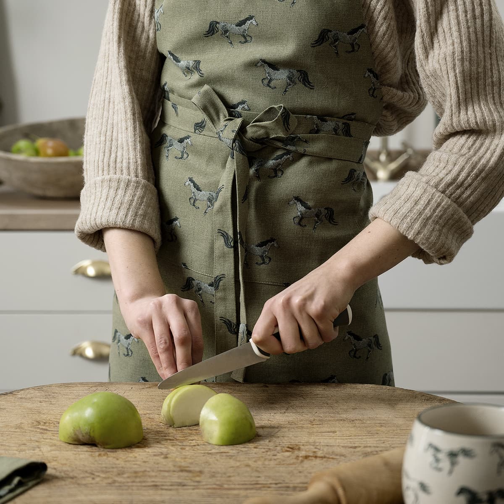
How far does the sliced apple at pixel x=226, y=421 lie from the point of view of this shot?
1: 97.8 cm
2: 192.6 cm
3: 137.2 cm
4: 69.7 cm
Answer:
1
Depth estimate for the kitchen knife, please.
1: 179.5 cm
2: 293.3 cm
3: 67.2 cm
4: 109.8 cm
Answer:
4
Work out whether the green apple half at pixel x=101, y=421 or the spot at pixel x=368, y=361 is the more distant one.
1: the spot at pixel x=368, y=361
2: the green apple half at pixel x=101, y=421
Answer:
1
Report the depth value at the spot at pixel x=245, y=153.
1: 77.3 cm
2: 119.0 cm
Answer:
2
